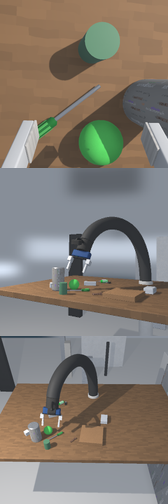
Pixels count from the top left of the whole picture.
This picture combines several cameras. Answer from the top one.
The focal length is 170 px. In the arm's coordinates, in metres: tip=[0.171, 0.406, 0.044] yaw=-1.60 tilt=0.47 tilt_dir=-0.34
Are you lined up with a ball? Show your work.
Ball: at (101, 142)
Spot straight below the gripper: (75, 107)
Error right in the image ≈ 0.023 m
Error up in the image ≈ -0.031 m
Image right, in the arm's axes = (cos(yaw), sin(yaw)) = (cos(-1.60), sin(-1.60)) = (-0.029, -1.000)
Image up, in the arm's axes = (-sin(yaw), cos(yaw)) = (1.000, -0.029)
Move = error right × image right + error up × image up = 0.023 × (-0.029, -1.000) + (-0.031) × (1.000, -0.029) = (-0.032, -0.022) m
Goal = tip + move = (0.171, 0.406) + (-0.032, -0.022) = (0.139, 0.384) m
Distance to move = √((-0.032)² + (-0.022)²) = 0.039 m
Lined up (within 0.02 m)? 0.039 ≥ 0.02, so no
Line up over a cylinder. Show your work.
Cylinder: at (99, 43)
Spot straight below the gripper: (75, 107)
Error right in the image ≈ 0.018 m
Error up in the image ≈ 0.077 m
Image right, in the arm's axes = (cos(yaw), sin(yaw)) = (cos(-1.60), sin(-1.60)) = (-0.029, -1.000)
Image up, in the arm's axes = (-sin(yaw), cos(yaw)) = (1.000, -0.029)
Move = error right × image right + error up × image up = 0.018 × (-0.029, -1.000) + 0.077 × (1.000, -0.029) = (0.076, -0.020) m
Goal = tip + move = (0.171, 0.406) + (0.076, -0.020) = (0.247, 0.386) m
Distance to move = √(0.076² + (-0.020)²) = 0.079 m
Lined up before moving (within 0.02 m)? 0.079 ≥ 0.02, so no
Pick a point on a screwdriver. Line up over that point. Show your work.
Screwdriver: at (53, 121)
Spot straight below the gripper: (75, 107)
Error right in the image ≈ -0.031 m
Error up in the image ≈ -0.015 m
Image right, in the arm's axes = (cos(yaw), sin(yaw)) = (cos(-1.60), sin(-1.60)) = (-0.029, -1.000)
Image up, in the arm's axes = (-sin(yaw), cos(yaw)) = (1.000, -0.029)
Move = error right × image right + error up × image up = -0.031 × (-0.029, -1.000) + (-0.015) × (1.000, -0.029) = (-0.014, 0.031) m
Goal = tip + move = (0.171, 0.406) + (-0.014, 0.031) = (0.157, 0.437) m
Distance to move = √((-0.014)² + 0.031²) = 0.034 m
Lined up before moving (within 0.02 m)? 0.034 ≥ 0.02, so no
